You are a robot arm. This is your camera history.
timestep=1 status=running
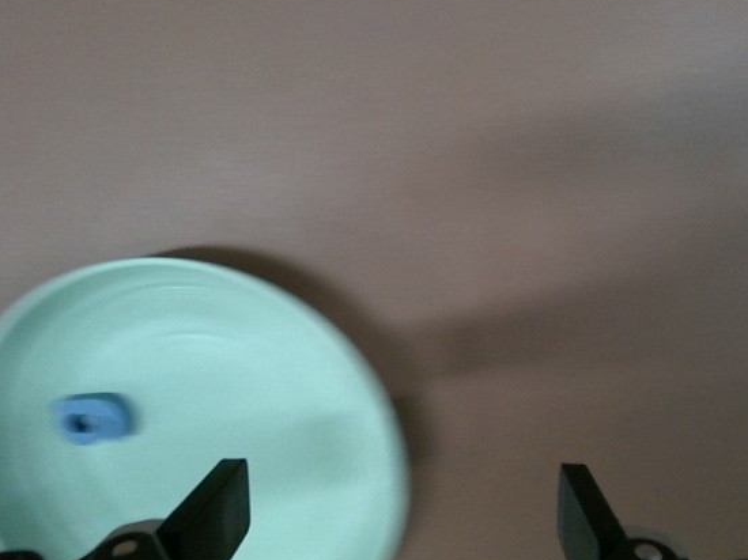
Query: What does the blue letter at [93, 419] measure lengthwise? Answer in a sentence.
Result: It's about 3.3 cm long.
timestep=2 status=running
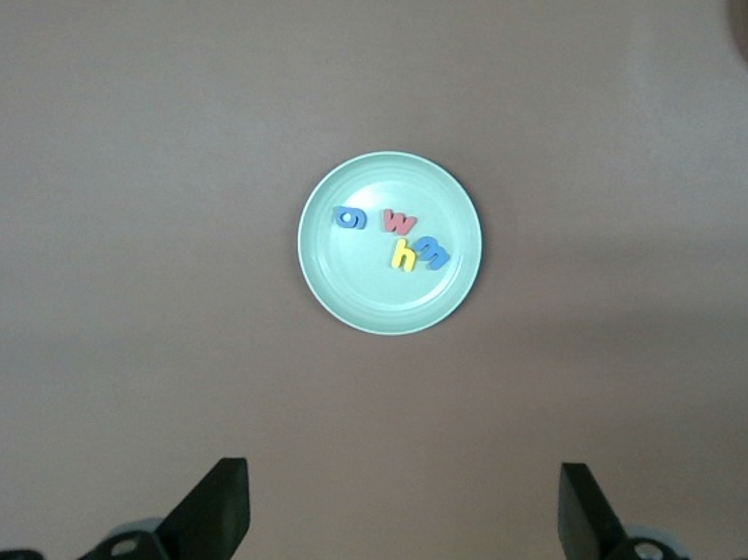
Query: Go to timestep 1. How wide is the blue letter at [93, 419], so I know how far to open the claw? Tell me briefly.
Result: 2.3 cm or so.
